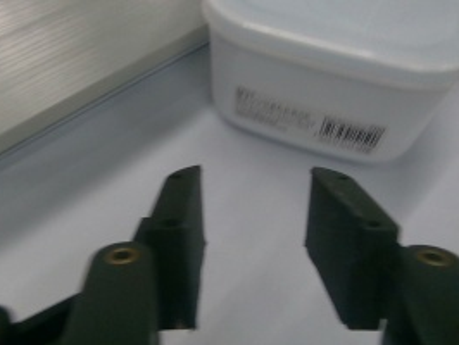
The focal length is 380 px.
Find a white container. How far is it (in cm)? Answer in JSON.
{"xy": [337, 71], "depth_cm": 14.0}
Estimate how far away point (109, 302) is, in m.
0.065
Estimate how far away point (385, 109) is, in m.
0.151
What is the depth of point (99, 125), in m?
0.195
